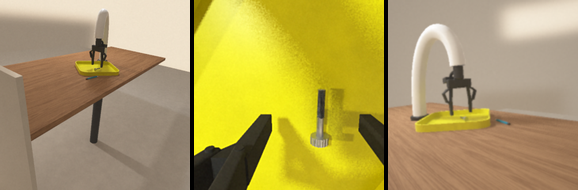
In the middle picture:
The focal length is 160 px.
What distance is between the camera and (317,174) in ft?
0.589

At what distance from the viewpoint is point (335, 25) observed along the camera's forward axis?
0.472 ft

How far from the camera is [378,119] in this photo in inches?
6.28

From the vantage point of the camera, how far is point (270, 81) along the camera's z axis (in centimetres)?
16.2

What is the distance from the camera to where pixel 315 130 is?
0.553ft

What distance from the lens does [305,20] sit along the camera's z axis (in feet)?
0.477

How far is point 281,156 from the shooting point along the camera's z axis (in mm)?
179

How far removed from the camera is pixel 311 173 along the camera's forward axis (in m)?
0.180

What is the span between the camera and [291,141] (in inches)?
6.84
